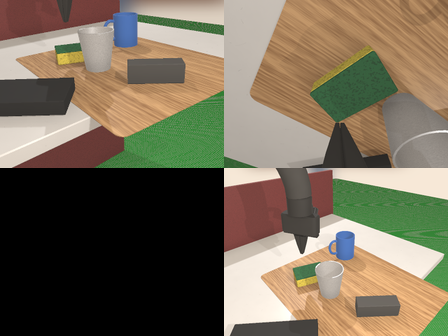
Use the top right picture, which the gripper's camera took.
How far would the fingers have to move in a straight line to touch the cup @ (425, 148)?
Around 161 millimeters to the cup @ (425, 148).
